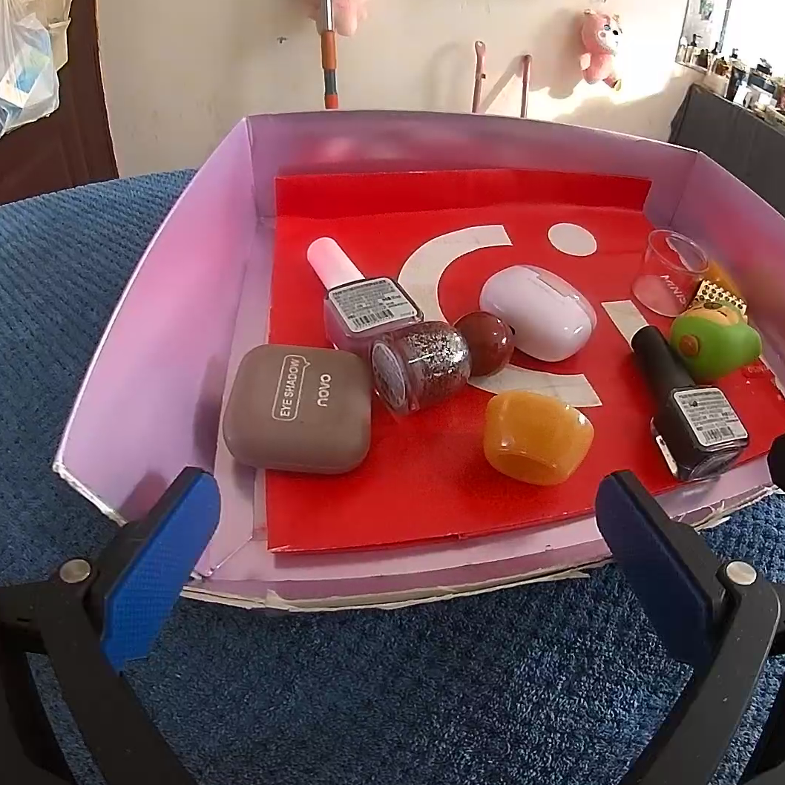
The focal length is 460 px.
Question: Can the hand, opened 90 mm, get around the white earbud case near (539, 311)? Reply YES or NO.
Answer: YES

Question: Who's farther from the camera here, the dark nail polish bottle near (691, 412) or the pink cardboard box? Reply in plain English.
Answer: The dark nail polish bottle is the farther one.

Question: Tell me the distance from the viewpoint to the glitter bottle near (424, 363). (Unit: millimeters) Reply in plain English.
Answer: I'd say 160 mm.

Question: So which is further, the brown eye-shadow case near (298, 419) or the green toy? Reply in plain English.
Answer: The green toy sits farther back.

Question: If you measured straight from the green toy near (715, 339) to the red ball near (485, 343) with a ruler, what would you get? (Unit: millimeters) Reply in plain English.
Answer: approx 107 mm

